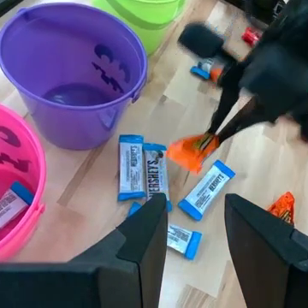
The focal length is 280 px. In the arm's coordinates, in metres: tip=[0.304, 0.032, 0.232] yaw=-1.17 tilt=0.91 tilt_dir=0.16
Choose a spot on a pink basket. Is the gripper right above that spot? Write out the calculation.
Pink basket: pixel (24, 162)
Spot straight below the gripper: (120, 276)
Error right in the picture ≈ -0.116 m
Error up in the picture ≈ 0.101 m
Picture right, in the arm's axes = (cos(yaw), sin(yaw)) = (cos(-1.17), sin(-1.17)) = (0.390, -0.921)
Picture up, in the arm's axes = (-sin(yaw), cos(yaw)) = (0.921, 0.390)
Move = error right * picture right + error up * picture up = -0.116 * (0.390, -0.921) + 0.101 * (0.921, 0.390) = (0.048, 0.146) m
Goal = tip + move = (0.304, 0.032) + (0.048, 0.146) = (0.352, 0.178) m
Distance to move = sqrt(0.048^2 + 0.146^2) = 0.154 m
Lined up (within 0.02 m)? 0.154 >= 0.02, so no
